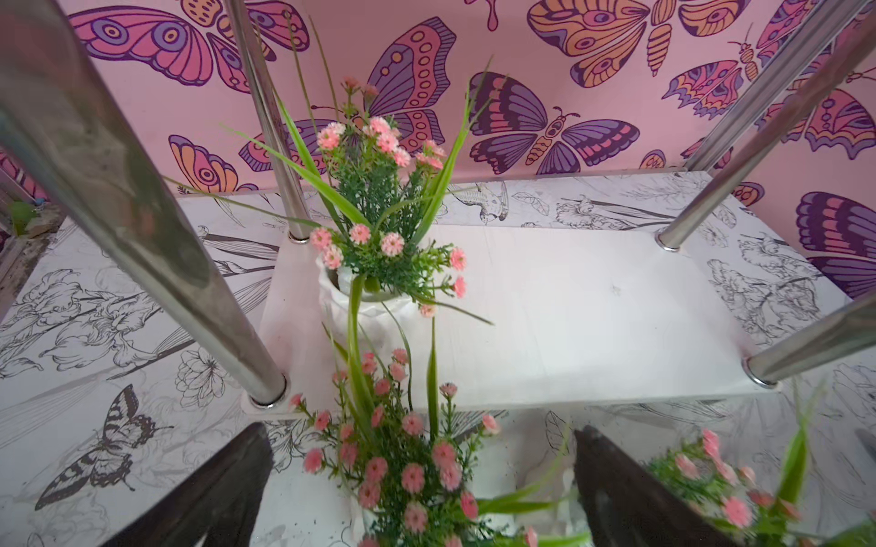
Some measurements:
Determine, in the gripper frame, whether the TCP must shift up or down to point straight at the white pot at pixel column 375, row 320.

In the gripper's own frame, the vertical direction toward the white pot at pixel column 375, row 320 is down.

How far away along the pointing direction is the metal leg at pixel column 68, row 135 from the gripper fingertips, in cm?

Approx. 2.8 centimeters.

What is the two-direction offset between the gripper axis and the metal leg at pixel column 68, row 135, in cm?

It's 9.7 centimeters left and 8.0 centimeters up in the gripper's frame.

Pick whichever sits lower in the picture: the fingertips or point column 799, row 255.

In the picture, the fingertips appear lower than point column 799, row 255.

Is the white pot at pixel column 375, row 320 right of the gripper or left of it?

From what I can see, left.

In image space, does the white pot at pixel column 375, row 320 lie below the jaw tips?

No.

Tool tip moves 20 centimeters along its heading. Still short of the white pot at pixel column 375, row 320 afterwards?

No

